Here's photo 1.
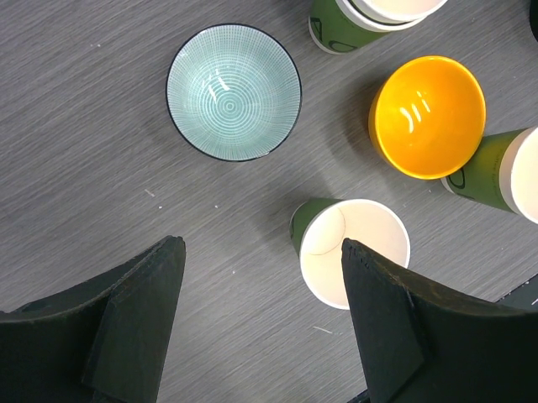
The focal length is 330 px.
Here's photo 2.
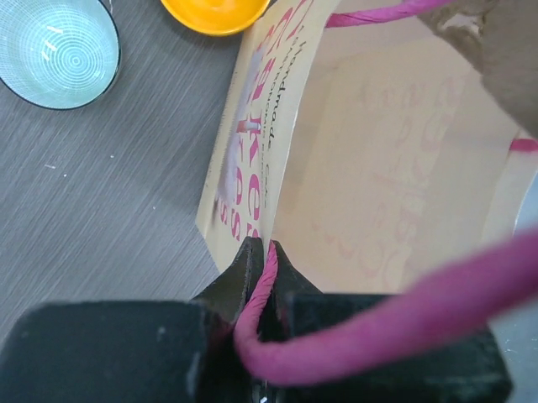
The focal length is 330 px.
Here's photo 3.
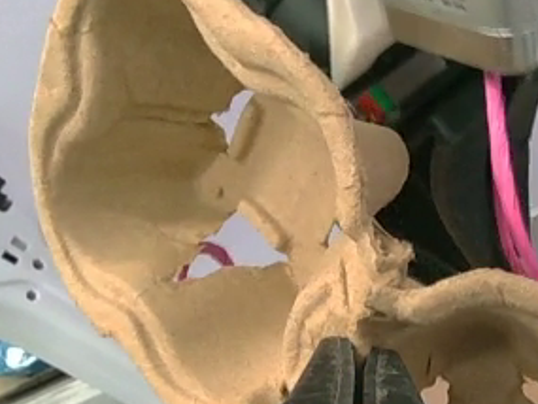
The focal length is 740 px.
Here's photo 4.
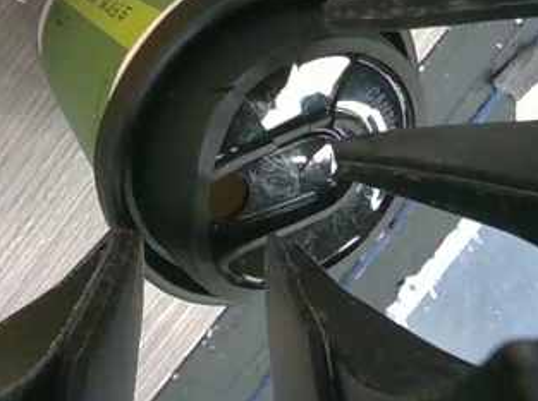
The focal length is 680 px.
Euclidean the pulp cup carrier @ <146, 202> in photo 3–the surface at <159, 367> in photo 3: 0.048 m
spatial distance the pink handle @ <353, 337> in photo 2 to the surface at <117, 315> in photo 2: 0.023 m
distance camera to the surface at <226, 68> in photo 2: 0.362 m
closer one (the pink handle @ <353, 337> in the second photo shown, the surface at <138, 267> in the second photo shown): the pink handle @ <353, 337> in the second photo shown
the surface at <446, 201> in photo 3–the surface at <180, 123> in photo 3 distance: 0.077 m
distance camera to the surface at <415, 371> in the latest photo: 0.076 m
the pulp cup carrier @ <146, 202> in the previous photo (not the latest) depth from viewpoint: 0.206 m
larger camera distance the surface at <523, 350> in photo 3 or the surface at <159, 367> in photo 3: the surface at <159, 367> in photo 3
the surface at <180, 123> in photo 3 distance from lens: 0.202 m
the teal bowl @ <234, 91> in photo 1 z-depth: 0.315 m
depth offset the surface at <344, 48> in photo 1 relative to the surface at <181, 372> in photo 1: -0.056 m
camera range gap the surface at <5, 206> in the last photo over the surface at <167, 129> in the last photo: 0.117 m
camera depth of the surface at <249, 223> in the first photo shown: 0.348 m
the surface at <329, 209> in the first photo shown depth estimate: 0.244 m
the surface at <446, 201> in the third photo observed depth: 0.212 m
